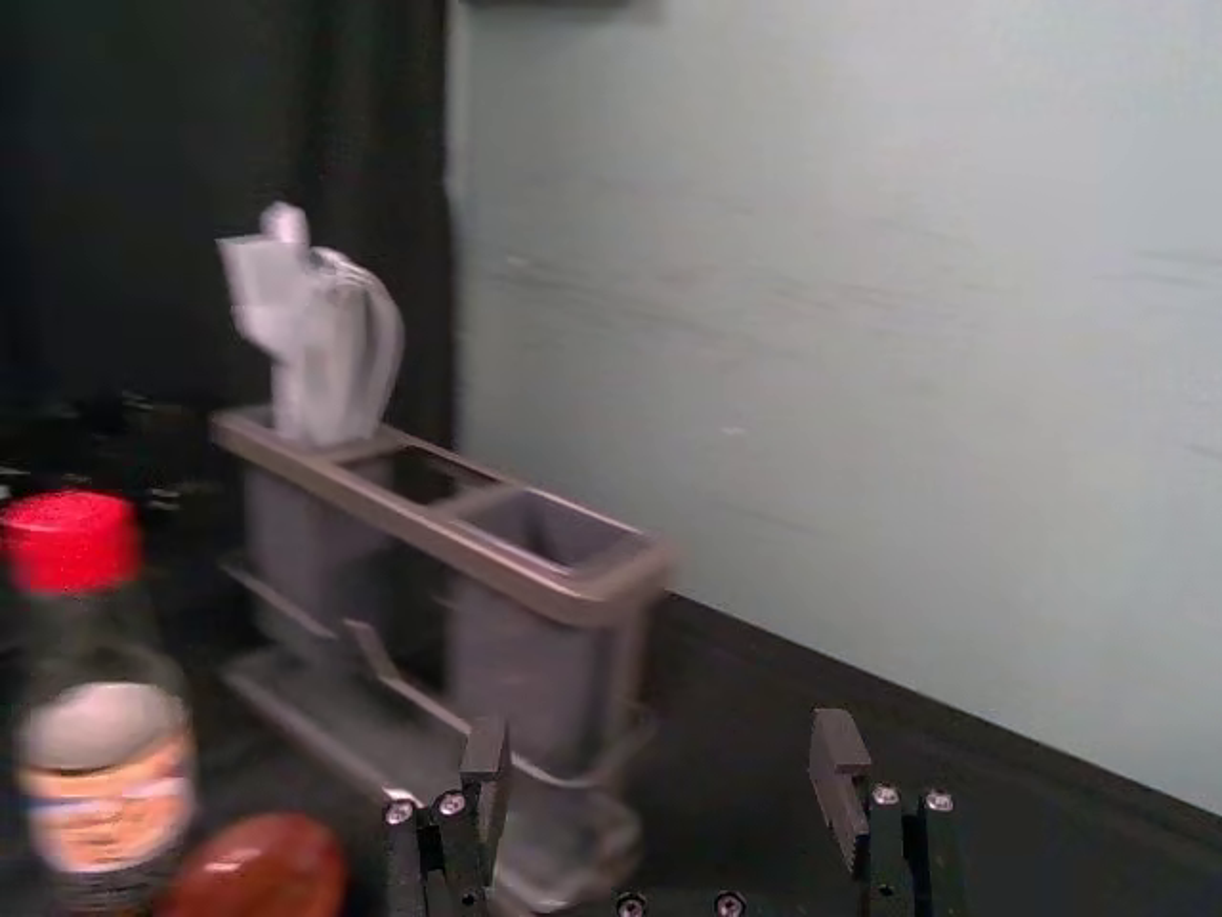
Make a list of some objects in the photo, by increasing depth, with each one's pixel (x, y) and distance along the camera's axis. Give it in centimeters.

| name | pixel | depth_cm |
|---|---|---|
| glass bottle with red cap | [105, 747] | 25.0 |
| gray plastic utensil holder | [506, 694] | 29.1 |
| reddish-brown oval object | [266, 864] | 29.4 |

